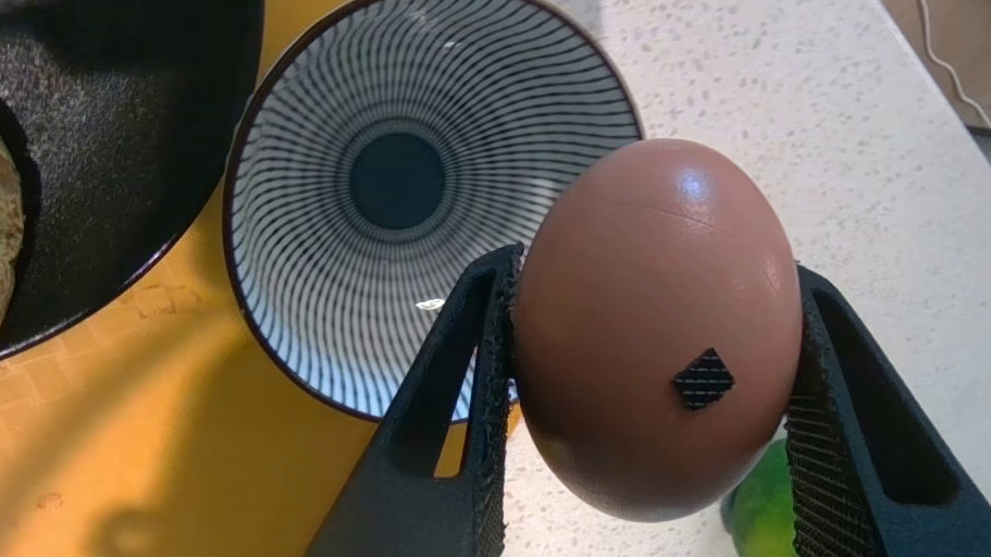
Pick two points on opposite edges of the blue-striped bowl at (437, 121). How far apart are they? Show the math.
Physical size ~ 10.5 cm
Edge pixels: (249, 324), (546, 5)
Size in pixels = sqrt((546 - 249)**2 + (324 - 5)**2) = 436 px
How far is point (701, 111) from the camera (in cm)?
28.4
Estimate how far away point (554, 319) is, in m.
0.097
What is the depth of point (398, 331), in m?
0.204
